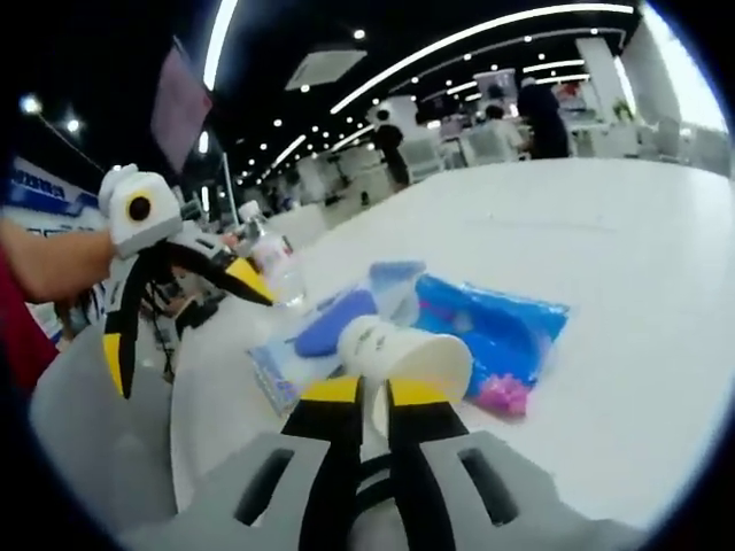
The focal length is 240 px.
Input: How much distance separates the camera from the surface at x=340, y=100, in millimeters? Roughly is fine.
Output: approx. 4098 millimeters
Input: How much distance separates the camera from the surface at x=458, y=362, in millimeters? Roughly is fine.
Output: approx. 133 millimeters
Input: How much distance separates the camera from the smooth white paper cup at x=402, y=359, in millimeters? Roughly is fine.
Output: approx. 118 millimeters
